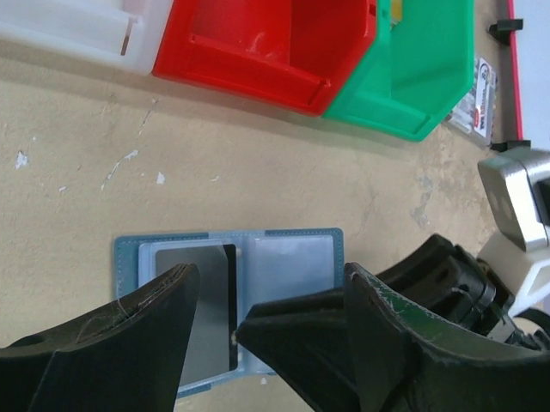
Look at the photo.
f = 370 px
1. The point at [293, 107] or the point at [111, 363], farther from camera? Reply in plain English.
The point at [293, 107] is the farther one.
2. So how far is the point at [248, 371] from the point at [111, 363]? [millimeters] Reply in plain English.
Best guess: 205 millimeters.
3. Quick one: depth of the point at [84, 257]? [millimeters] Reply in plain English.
The depth is 207 millimeters.
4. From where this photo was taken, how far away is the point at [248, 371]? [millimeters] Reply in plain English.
About 260 millimeters.
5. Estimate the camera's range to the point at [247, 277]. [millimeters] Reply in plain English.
About 252 millimeters.
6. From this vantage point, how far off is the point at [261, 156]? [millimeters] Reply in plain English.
It's about 273 millimeters away.
